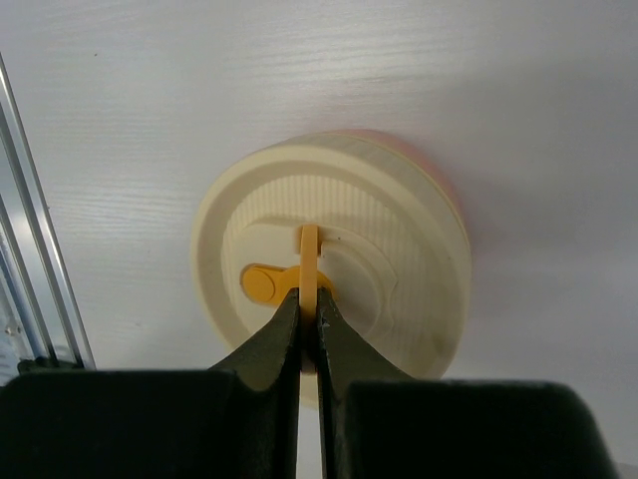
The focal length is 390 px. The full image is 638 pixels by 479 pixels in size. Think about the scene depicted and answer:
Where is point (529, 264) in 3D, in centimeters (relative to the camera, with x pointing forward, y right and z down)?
(18.6, 10.1, 1.1)

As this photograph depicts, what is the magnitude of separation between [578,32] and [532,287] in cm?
11.1

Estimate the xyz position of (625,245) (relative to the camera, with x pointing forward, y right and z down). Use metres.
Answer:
(0.171, 0.136, 0.001)

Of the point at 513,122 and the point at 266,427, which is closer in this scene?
the point at 266,427

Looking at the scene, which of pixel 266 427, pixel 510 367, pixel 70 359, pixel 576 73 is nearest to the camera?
pixel 266 427

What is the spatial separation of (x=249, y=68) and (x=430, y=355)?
159 mm

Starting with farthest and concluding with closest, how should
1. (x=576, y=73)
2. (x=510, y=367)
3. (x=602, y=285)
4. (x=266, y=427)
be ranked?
(x=510, y=367) > (x=602, y=285) > (x=576, y=73) > (x=266, y=427)

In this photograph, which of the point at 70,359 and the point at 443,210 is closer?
the point at 443,210

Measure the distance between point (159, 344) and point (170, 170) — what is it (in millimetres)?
136

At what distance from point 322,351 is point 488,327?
0.148 metres

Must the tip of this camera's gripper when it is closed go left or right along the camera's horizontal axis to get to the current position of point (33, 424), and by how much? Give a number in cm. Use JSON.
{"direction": "left", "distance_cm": 1.9}

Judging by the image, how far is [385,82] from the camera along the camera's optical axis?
17.8cm

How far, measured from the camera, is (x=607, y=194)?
166 millimetres

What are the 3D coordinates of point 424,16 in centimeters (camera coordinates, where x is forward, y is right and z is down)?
(16.4, 4.5, -9.6)

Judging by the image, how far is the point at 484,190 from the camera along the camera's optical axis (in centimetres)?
18.1

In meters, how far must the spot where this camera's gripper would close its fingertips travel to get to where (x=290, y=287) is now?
0.008

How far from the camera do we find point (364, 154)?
13.1 cm

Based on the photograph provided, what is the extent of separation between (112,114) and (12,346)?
25.3 cm

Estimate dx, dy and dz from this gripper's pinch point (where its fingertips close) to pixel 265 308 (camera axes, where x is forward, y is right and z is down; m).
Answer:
(0.012, -0.018, 0.007)

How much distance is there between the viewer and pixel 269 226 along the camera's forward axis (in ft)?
0.479

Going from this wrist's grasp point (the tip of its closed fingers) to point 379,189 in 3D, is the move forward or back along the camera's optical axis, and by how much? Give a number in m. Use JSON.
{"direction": "back", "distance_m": 0.021}

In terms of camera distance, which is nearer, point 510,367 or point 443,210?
point 443,210

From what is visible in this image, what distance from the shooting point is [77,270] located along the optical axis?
0.290 m

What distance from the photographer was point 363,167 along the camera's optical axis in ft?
0.415

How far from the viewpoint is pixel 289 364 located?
3.12 inches

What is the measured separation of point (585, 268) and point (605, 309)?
0.023 metres

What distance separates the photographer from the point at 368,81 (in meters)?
0.180
